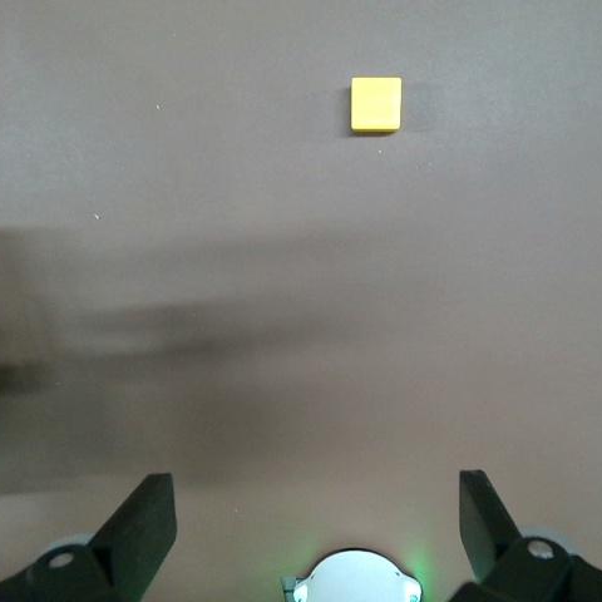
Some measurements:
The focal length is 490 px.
Operator: Lining up with the block — what's the left/right and up/down move for the gripper?
Robot: 4 centimeters right; 22 centimeters up
